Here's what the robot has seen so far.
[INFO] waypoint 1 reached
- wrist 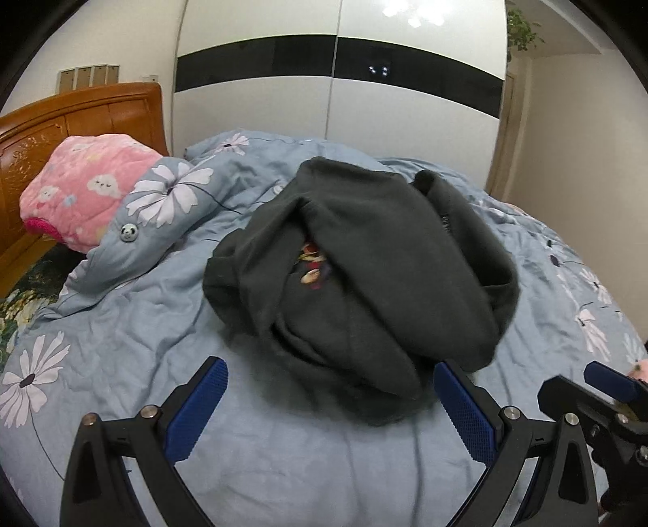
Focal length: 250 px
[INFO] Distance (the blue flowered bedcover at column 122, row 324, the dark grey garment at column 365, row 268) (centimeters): 27.3
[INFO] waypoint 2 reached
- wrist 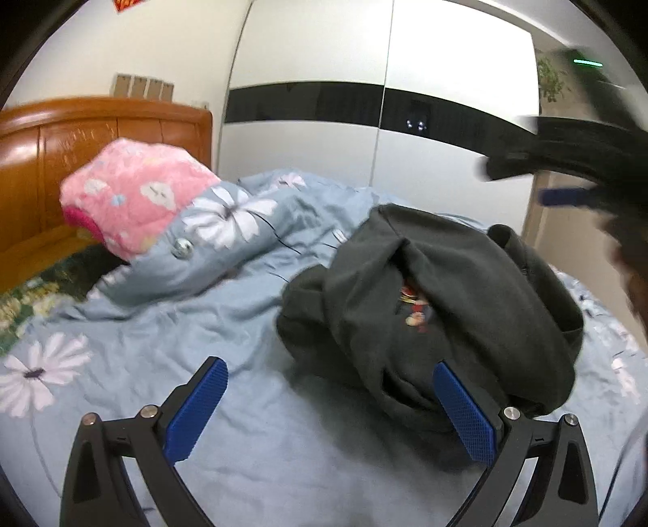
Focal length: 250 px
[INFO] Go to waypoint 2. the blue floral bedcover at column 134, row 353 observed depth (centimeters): 24.6
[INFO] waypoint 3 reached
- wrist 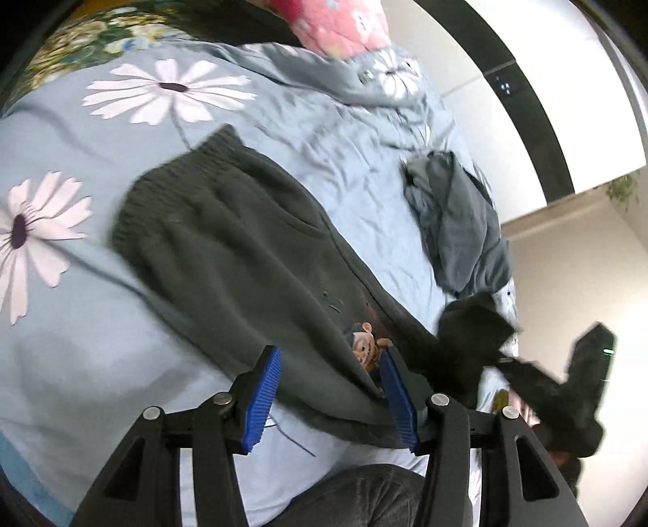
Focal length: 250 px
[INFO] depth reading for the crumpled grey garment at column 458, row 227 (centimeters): 43.4
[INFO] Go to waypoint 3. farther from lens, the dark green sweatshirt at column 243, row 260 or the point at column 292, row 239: point at column 292, row 239
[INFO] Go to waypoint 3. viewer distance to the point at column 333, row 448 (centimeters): 22.9
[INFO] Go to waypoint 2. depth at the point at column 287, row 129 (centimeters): 127.2
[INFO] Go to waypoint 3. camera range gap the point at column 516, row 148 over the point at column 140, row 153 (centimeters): 92.5
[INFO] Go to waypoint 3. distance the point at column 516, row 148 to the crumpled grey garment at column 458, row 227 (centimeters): 141.8
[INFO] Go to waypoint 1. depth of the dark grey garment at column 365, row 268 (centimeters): 16.9
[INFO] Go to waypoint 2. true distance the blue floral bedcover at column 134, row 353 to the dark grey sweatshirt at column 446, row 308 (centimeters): 36.1
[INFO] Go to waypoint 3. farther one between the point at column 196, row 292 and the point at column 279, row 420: point at column 279, row 420
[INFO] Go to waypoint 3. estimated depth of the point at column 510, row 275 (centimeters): 46.5
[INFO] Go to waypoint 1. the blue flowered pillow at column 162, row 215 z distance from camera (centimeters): 31.4
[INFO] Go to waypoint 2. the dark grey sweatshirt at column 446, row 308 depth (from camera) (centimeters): 18.1
